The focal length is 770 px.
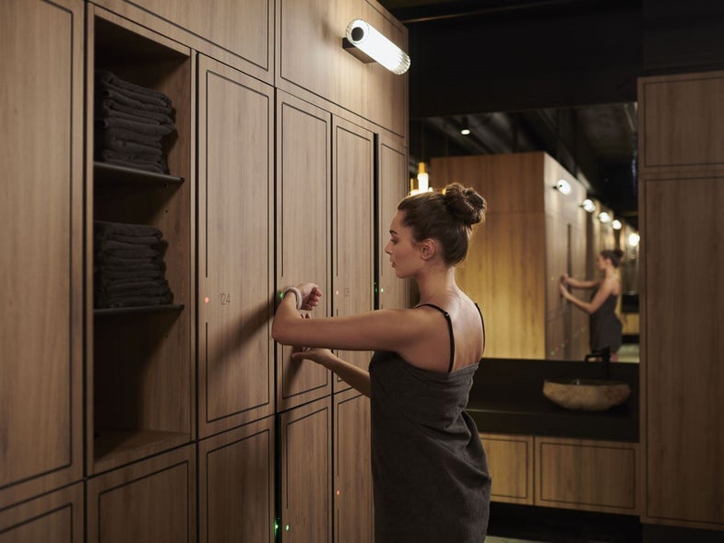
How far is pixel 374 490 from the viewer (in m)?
2.33

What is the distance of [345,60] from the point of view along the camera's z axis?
11.3 ft

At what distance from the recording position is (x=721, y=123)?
13.6ft

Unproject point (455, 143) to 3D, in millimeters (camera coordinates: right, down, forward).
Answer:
(640, -882, 5288)

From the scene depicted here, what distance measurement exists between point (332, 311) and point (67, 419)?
153 cm

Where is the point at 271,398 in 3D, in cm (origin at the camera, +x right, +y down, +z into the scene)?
(-33, 47, 283)

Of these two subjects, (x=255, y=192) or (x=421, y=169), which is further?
(x=421, y=169)

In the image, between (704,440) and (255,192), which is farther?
(704,440)

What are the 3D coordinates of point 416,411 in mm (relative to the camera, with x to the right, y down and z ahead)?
(156, 403, 2209)

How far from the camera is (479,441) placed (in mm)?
2416

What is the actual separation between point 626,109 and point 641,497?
7.65 feet

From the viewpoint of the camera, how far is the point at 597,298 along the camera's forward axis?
5082mm

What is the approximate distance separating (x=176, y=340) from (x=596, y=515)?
3.51 m

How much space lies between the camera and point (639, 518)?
4634 millimetres

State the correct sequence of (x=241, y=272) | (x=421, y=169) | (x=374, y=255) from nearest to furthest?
1. (x=241, y=272)
2. (x=374, y=255)
3. (x=421, y=169)

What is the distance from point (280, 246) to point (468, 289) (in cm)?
269

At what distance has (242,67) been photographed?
8.62 feet

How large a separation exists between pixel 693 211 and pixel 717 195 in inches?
5.7

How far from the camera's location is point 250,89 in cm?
268

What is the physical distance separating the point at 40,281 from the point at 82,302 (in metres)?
0.15

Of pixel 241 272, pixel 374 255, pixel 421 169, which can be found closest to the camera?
pixel 241 272

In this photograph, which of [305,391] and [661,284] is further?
[661,284]

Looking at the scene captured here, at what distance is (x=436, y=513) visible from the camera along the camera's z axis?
221 centimetres
